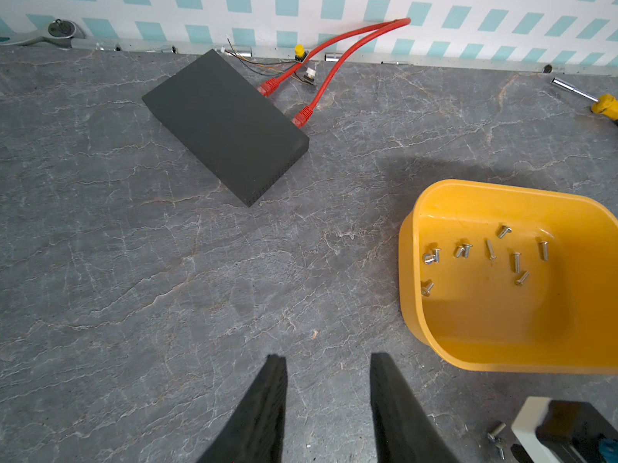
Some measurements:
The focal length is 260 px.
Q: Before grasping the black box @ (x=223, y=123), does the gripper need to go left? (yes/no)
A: Yes
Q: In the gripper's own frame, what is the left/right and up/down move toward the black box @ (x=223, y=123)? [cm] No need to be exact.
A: 11 centimeters to the left and 5 centimeters up
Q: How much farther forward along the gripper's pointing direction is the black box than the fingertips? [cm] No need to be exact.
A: 24 centimeters
